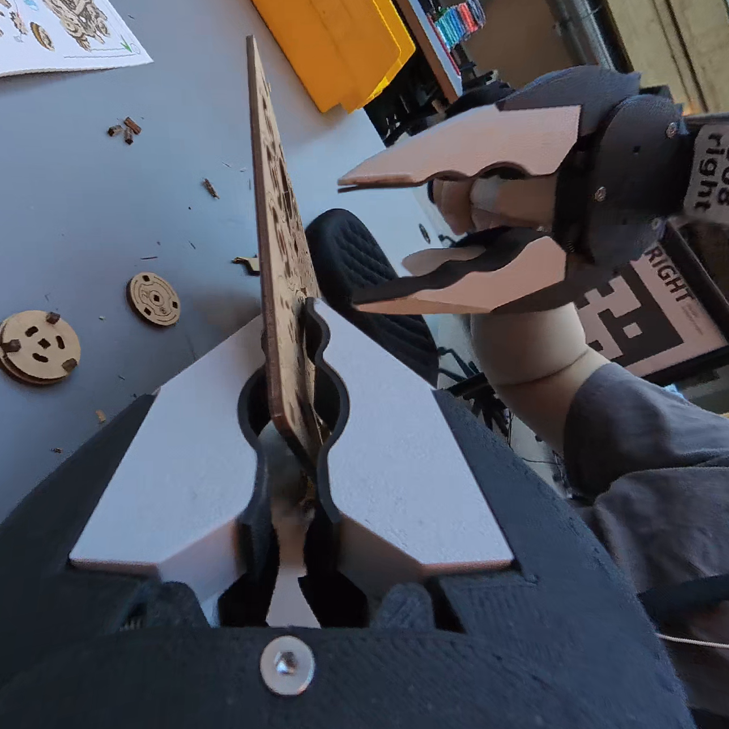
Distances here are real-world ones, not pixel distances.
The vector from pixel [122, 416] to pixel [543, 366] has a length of 0.42 metres.
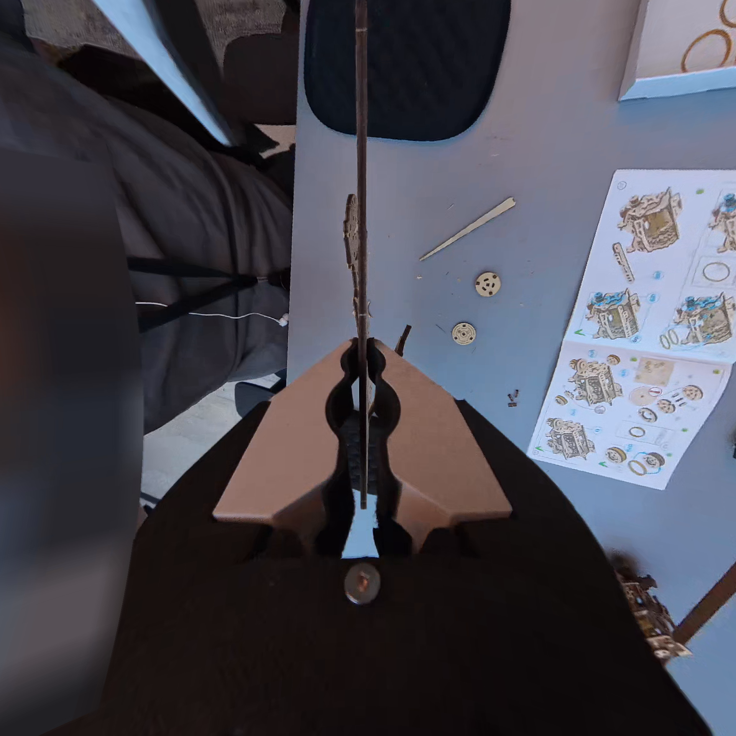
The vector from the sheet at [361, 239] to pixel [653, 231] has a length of 0.32 metres.
